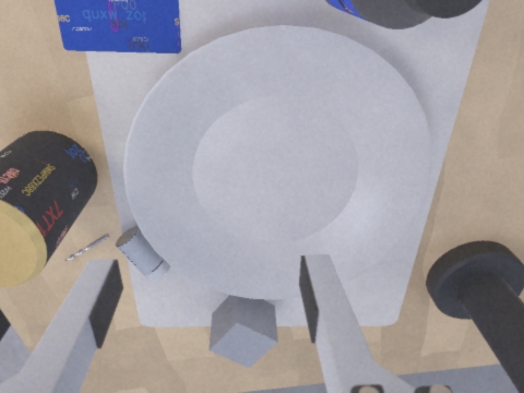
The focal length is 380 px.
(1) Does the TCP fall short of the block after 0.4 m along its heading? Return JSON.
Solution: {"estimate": false}
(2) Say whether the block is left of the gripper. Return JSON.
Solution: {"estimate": false}
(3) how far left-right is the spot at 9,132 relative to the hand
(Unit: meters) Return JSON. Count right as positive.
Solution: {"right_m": -0.178}
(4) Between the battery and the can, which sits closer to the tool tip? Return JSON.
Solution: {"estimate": "can"}
